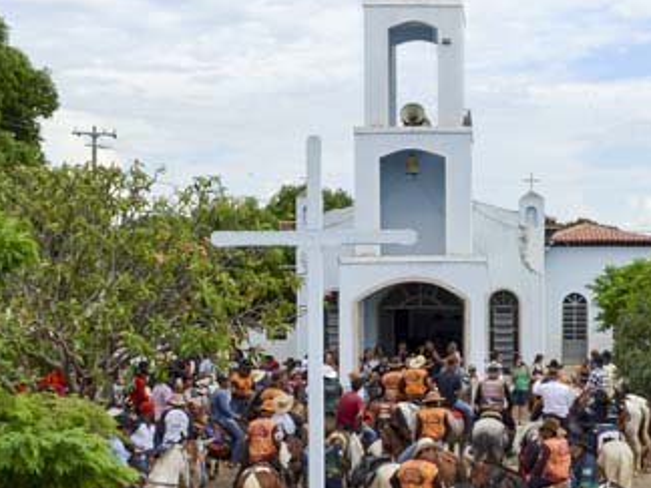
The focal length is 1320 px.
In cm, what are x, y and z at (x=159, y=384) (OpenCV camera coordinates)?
(-305, 265, 2544)

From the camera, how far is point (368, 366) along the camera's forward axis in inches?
1214

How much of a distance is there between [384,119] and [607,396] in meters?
16.7

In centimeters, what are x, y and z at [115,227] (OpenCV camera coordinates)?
(-307, -22, 2048)

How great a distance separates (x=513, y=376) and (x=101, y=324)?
42.0 feet

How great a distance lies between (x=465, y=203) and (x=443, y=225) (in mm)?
1417

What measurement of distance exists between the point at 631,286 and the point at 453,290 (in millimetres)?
5107

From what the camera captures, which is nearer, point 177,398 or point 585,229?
point 177,398

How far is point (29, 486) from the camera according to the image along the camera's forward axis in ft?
37.2

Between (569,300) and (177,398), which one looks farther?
(569,300)

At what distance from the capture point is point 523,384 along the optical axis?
2827cm

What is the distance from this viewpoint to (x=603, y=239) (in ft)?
139

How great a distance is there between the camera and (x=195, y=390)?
81.9 ft

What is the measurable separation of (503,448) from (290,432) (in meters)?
4.26

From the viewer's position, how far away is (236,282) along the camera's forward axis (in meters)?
22.3

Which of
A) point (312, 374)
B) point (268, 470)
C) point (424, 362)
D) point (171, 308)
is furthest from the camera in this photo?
point (424, 362)

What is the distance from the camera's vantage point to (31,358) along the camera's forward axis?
1992 cm

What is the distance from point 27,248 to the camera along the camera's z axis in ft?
36.2

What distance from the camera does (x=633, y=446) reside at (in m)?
22.5

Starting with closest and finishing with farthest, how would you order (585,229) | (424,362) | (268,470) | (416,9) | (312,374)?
1. (312,374)
2. (268,470)
3. (424,362)
4. (416,9)
5. (585,229)

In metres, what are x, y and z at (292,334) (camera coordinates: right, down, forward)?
(-0.96, 2.74, 40.33)

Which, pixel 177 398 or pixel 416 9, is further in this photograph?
pixel 416 9

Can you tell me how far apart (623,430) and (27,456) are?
13491mm
